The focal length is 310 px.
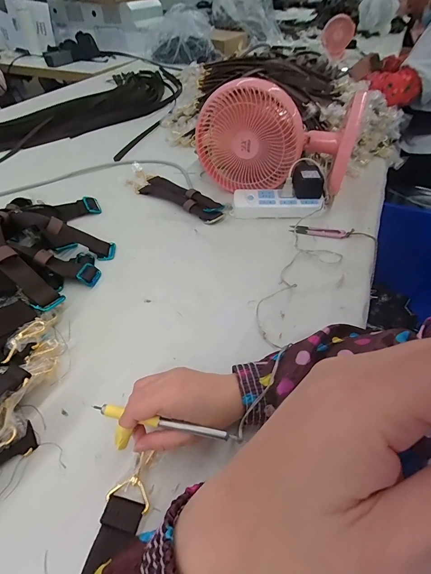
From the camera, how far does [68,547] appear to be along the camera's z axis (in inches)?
10.75

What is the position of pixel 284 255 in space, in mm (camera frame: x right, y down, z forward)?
(123, -56, 544)

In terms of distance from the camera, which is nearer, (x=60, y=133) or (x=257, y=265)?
(x=257, y=265)

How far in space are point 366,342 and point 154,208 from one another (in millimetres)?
499

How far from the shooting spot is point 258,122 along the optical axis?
0.593 meters

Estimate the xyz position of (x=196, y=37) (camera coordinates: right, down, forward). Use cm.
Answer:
(-10.3, -134.1, 164.4)

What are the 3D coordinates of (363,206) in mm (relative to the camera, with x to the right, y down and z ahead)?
(367, -199, 759)

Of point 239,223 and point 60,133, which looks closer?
point 239,223

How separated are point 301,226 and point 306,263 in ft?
0.345

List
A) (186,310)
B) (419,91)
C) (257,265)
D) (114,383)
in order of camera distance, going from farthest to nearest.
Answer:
1. (419,91)
2. (257,265)
3. (186,310)
4. (114,383)

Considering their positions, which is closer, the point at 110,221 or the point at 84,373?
the point at 84,373

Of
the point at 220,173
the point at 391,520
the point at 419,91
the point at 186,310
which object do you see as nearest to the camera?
the point at 391,520

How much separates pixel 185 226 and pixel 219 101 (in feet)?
0.812

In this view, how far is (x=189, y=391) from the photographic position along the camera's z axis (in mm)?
294

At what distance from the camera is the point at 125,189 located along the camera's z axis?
722mm

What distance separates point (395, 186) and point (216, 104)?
0.983m

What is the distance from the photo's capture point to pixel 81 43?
1710mm

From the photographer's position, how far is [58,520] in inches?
11.29

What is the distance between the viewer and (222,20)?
6.571 ft

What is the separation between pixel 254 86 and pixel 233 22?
1877 millimetres

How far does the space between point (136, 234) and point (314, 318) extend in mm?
372

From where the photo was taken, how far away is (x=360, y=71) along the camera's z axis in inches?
55.43

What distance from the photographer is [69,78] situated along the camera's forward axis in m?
1.675
